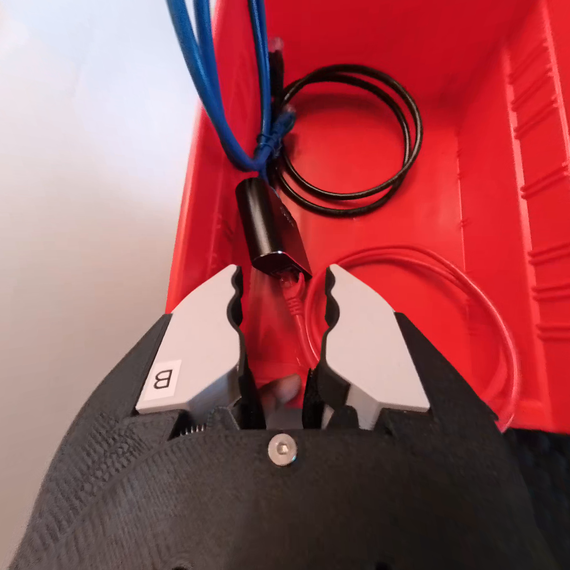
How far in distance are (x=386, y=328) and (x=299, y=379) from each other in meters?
0.097

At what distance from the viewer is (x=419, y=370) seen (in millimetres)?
70

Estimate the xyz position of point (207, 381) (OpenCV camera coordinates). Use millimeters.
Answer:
(-22, 27, 67)

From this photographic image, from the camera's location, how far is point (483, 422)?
0.189ft

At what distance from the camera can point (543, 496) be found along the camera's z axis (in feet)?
0.525

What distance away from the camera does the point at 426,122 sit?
9.02 inches

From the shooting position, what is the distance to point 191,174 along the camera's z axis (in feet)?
0.374

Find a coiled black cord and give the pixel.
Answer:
(416, 139)

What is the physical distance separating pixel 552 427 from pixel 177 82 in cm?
40.6

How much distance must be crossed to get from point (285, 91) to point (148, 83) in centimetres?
15.3

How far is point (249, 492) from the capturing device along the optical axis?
44 millimetres

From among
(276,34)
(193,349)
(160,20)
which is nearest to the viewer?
(193,349)

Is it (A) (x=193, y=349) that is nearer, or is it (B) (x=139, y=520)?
(B) (x=139, y=520)

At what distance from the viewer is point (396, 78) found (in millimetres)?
216

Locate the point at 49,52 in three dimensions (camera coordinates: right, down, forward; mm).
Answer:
(-256, -253, 260)

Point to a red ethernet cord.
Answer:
[293, 305]

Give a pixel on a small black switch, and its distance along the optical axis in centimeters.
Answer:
(265,225), 13.8 centimeters

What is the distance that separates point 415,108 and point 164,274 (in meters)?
0.254

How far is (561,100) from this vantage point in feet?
0.472

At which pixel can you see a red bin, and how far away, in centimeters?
(493, 92), 18.8 centimeters

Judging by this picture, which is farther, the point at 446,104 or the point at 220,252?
the point at 446,104
